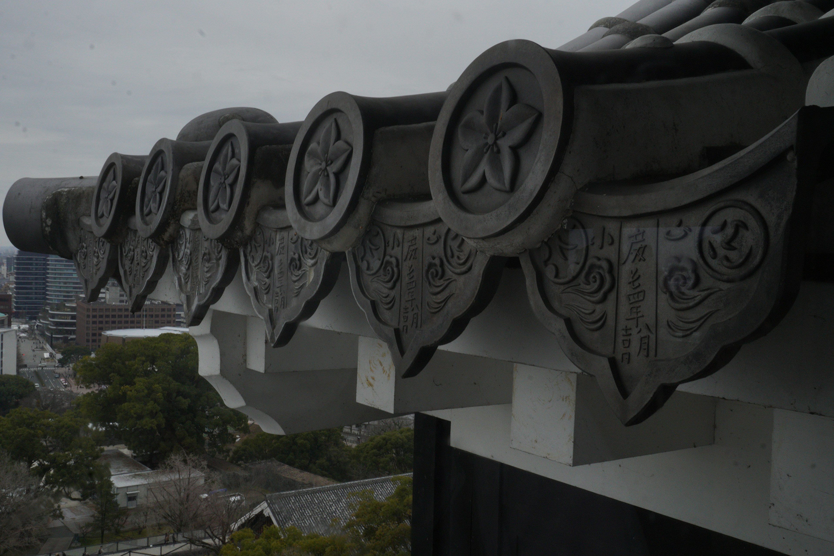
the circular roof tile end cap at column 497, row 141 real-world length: 18 cm.
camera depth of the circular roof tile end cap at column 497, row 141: 84 cm.
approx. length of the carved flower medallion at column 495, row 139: 10 cm.
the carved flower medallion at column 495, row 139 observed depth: 84 cm.
